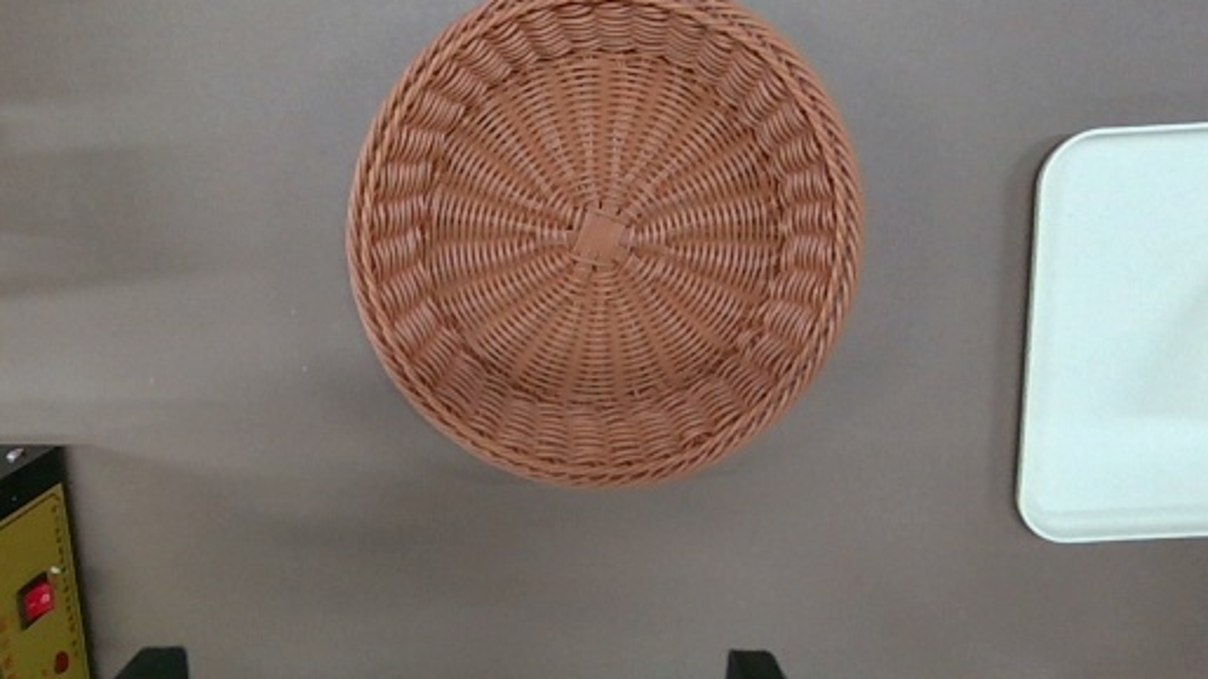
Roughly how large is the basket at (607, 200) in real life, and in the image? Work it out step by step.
Actual size: about 29.1 cm
Edge pixels: (422, 412), (788, 47)
Size in pixels = sqrt((788 - 422)^2 + (412 - 47)^2) = 517 px
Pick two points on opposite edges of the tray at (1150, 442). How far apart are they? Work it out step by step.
Actual size: about 26.5 cm
Edge pixels: (1148, 128), (1148, 536)
Size in pixels = 536 - 128 = 408 px
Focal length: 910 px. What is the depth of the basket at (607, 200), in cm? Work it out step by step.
Depth = focal length * actual size / size in pixels = 910 * 29.1 / 517 = 51.2 cm
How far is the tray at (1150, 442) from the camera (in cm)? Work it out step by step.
Depth = focal length * actual size / size in pixels = 910 * 26.5 / 408 = 59.1 cm
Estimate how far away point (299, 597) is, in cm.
63.8
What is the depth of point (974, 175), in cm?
55.8
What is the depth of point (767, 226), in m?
0.554
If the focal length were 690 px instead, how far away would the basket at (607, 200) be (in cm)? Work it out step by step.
Depth = focal length * actual size / size in pixels = 690 * 29.1 / 517 = 38.8 cm
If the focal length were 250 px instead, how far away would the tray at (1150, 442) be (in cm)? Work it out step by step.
Depth = focal length * actual size / size in pixels = 250 * 26.5 / 408 = 16.2 cm
